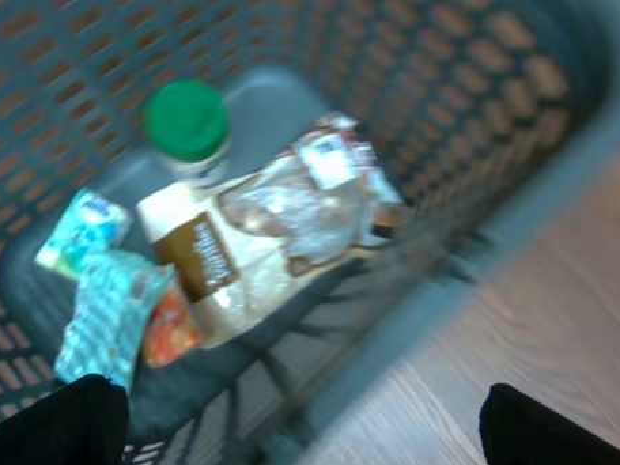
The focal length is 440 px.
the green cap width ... 6.5 cm.
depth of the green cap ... 35.8 cm.
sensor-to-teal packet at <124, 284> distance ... 36.3 cm.
